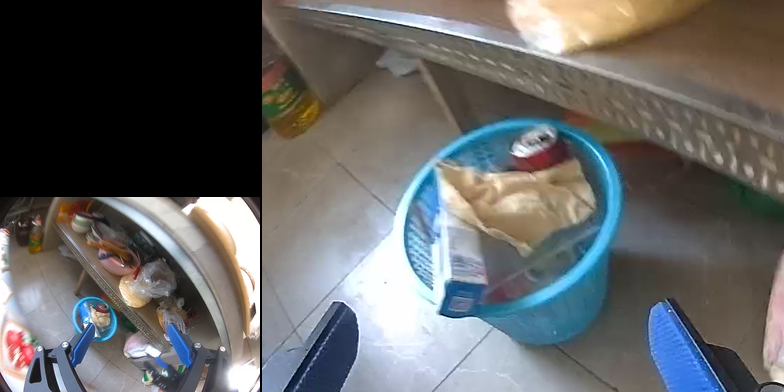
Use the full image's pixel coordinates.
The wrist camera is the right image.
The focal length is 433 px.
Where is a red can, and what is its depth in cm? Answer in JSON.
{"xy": [538, 152], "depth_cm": 47.1}
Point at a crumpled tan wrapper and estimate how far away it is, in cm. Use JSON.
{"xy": [513, 201], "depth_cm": 43.4}
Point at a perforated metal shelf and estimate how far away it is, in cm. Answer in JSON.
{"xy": [633, 86], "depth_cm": 29.1}
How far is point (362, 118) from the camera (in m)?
1.061
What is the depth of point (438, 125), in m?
0.935
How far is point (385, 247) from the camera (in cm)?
76.4
